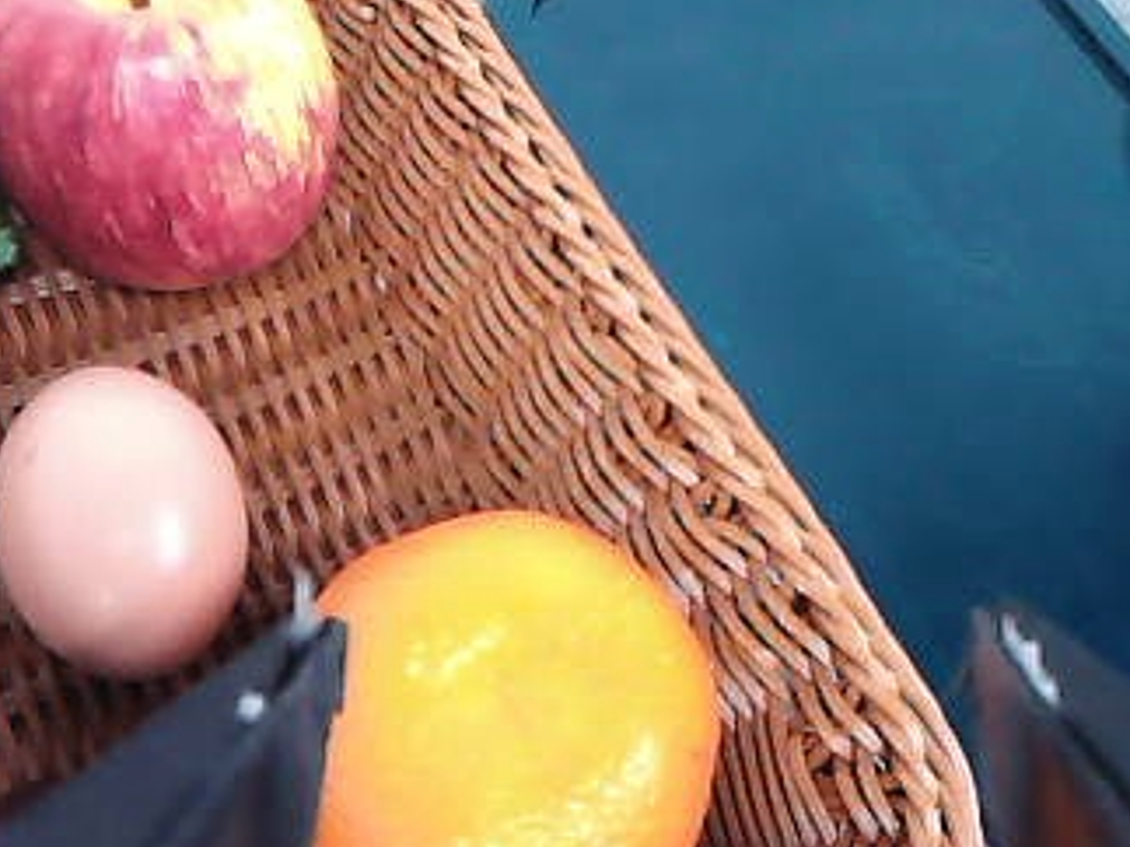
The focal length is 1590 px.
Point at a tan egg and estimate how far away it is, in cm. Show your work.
Pixel: (117, 502)
Edge pixels: (118, 369), (118, 673)
Size in the image = 673 - 369 = 304 px
Physical size ≈ 5.6 cm
Distance = focal length * physical size / size in the image = 1590 * 5.6 / 304 = 29.3 cm
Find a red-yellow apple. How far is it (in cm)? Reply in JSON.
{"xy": [155, 92], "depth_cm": 30.2}
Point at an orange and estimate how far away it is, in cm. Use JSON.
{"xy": [530, 722], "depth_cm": 25.0}
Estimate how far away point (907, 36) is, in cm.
44.4
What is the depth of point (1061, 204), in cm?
41.7
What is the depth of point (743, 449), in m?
0.29
